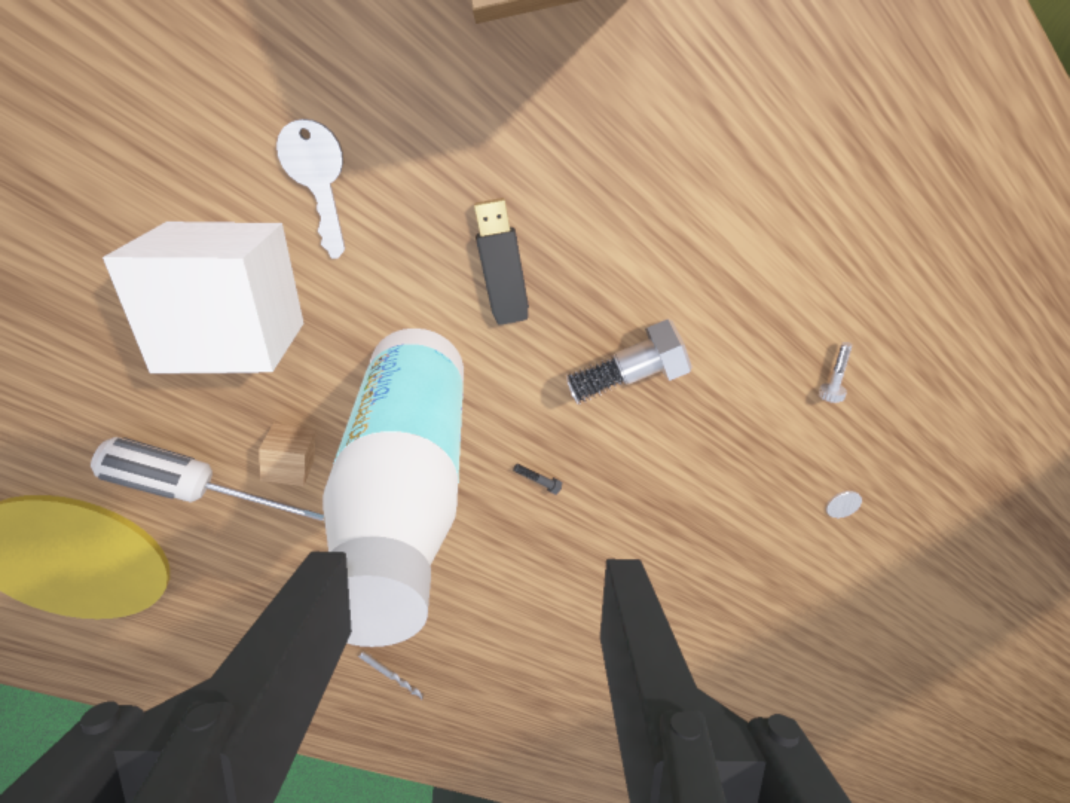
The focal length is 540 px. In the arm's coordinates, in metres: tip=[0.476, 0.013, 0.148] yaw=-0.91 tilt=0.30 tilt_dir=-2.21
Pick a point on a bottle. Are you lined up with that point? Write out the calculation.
Bottle: at (397, 482)
Spot straight below the gripper: (478, 344)
Error right in the image ≈ -0.023 m
Error up in the image ≈ 0.004 m
Image right, in the arm's axes = (cos(yaw), sin(yaw)) = (cos(-0.91), sin(-0.91)) = (0.614, -0.790)
Image up, in the arm's axes = (-sin(yaw), cos(yaw)) = (0.790, 0.614)
Move = error right × image right + error up × image up = -0.023 × (0.614, -0.790) + 0.004 × (0.790, 0.614) = (-0.011, 0.021) m
Target = tip + move = (0.476, 0.013) + (-0.011, 0.021) = (0.465, 0.034) m
Length of the move = √((-0.011)² + 0.021²) = 0.024 m
Lined up (within 0.02 m)? 0.024 ≥ 0.02, so no
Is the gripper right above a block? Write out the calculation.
Block: at (208, 296)
Spot straight below the gripper: (478, 344)
Error right in the image ≈ -0.089 m
Error up in the image ≈ 0.040 m
Image right, in the arm's axes = (cos(yaw), sin(yaw)) = (cos(-0.91), sin(-0.91)) = (0.614, -0.790)
Image up, in the arm's axes = (-sin(yaw), cos(yaw)) = (0.790, 0.614)
Move = error right × image right + error up × image up = -0.089 × (0.614, -0.790) + 0.040 × (0.790, 0.614) = (-0.023, 0.095) m
Target = tip + move = (0.476, 0.013) + (-0.023, 0.095) = (0.453, 0.108) m
Length of the move = √((-0.023)² + 0.095²) = 0.098 m
Lined up (within 0.02 m)? 0.098 ≥ 0.02, so no
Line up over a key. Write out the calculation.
Key: at (315, 173)
Spot straight below the gripper: (478, 344)
Error right in the image ≈ -0.058 m
Error up in the image ≈ 0.072 m
Image right, in the arm's axes = (cos(yaw), sin(yaw)) = (cos(-0.91), sin(-0.91)) = (0.614, -0.790)
Image up, in the arm's axes = (-sin(yaw), cos(yaw)) = (0.790, 0.614)
Move = error right × image right + error up × image up = -0.058 × (0.614, -0.790) + 0.072 × (0.790, 0.614) = (0.021, 0.090) m
Target = tip + move = (0.476, 0.013) + (0.021, 0.090) = (0.497, 0.103) m
Length of the move = √(0.021² + 0.090²) = 0.092 m
Lined up already (within 0.02 m)? 0.092 ≥ 0.02, so no
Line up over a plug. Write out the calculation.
Plug: at (501, 262)
Spot straight below the gripper: (478, 344)
Error right in the image ≈ 0.010 m
Error up in the image ≈ 0.040 m
Image right, in the arm's axes = (cos(yaw), sin(yaw)) = (cos(-0.91), sin(-0.91)) = (0.614, -0.790)
Image up, in the arm's axes = (-sin(yaw), cos(yaw)) = (0.790, 0.614)
Move = error right × image right + error up × image up = 0.010 × (0.614, -0.790) + 0.040 × (0.790, 0.614) = (0.038, 0.017) m
Target = tip + move = (0.476, 0.013) + (0.038, 0.017) = (0.514, 0.030) m
Length of the move = √(0.038² + 0.017²) = 0.042 m
Lined up already (within 0.02 m)? 0.042 ≥ 0.02, so no
